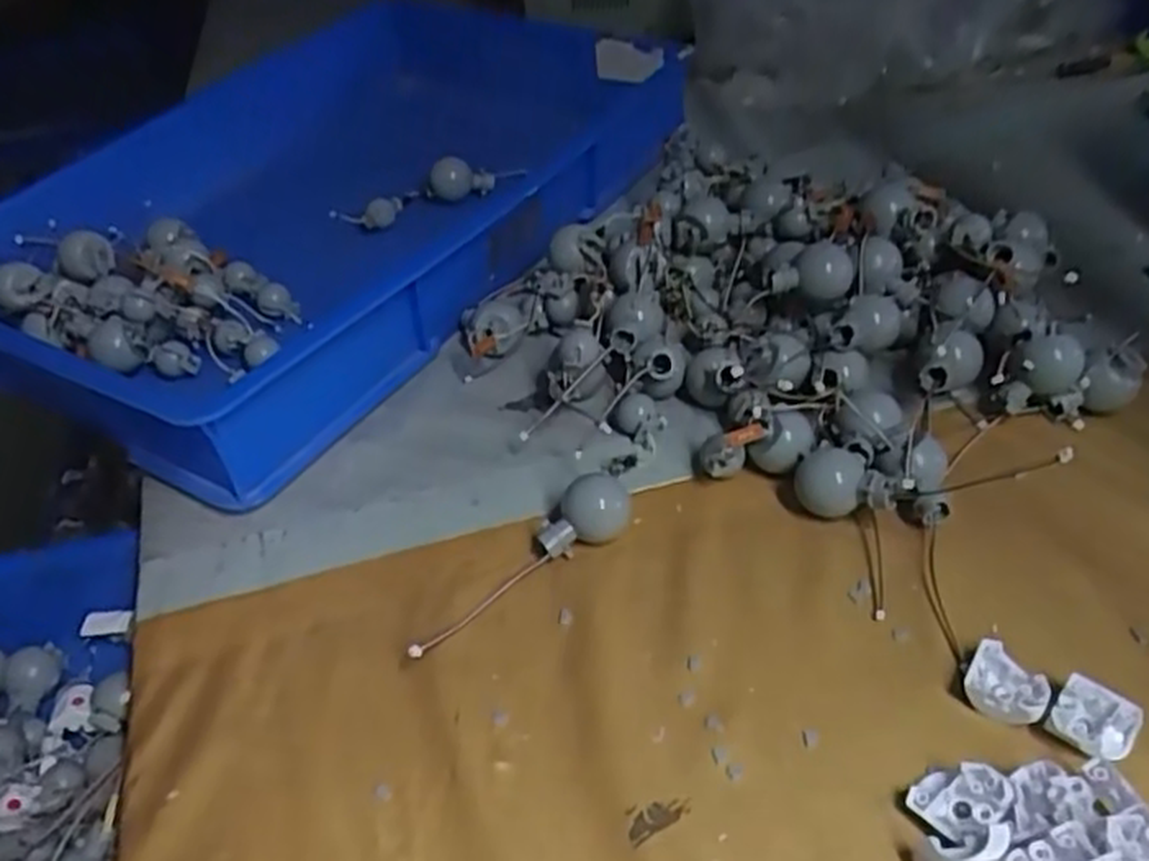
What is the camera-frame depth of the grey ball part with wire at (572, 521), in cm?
47.2
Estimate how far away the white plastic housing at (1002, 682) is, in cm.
41.1
